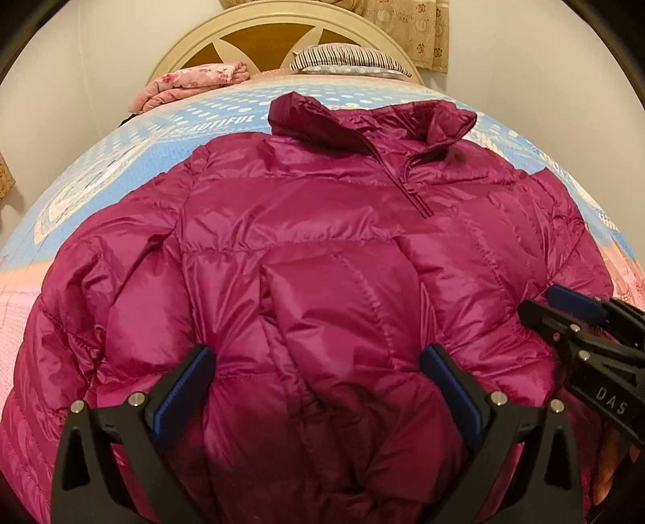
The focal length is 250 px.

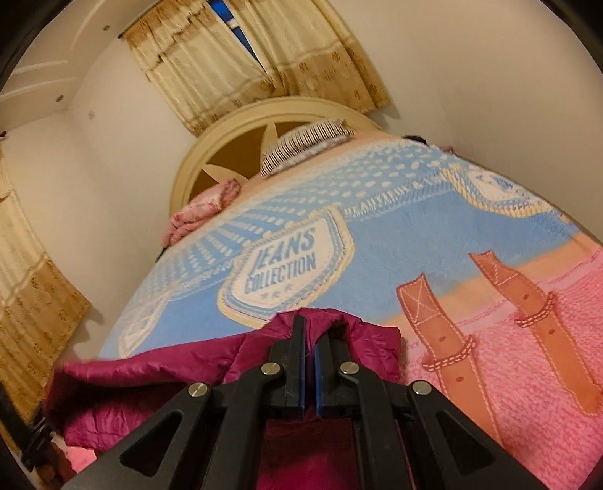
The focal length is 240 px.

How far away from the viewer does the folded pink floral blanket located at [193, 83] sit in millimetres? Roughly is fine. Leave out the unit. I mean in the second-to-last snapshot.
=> 724
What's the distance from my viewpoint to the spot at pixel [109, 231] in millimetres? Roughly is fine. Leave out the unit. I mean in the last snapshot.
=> 1733
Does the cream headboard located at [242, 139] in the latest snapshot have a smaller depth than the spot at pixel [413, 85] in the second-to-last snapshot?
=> no
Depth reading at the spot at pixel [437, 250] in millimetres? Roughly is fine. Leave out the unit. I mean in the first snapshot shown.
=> 120
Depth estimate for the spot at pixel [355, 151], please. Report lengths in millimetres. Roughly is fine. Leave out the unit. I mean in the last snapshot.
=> 996
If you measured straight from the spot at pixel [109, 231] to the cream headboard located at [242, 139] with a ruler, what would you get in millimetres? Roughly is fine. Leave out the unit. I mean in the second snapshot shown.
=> 1575
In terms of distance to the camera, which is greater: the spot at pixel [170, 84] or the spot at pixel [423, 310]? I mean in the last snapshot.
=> spot at pixel [170, 84]
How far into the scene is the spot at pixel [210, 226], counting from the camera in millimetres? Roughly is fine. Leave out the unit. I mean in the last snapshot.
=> 1164
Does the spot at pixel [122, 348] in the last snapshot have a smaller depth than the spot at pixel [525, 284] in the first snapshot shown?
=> no
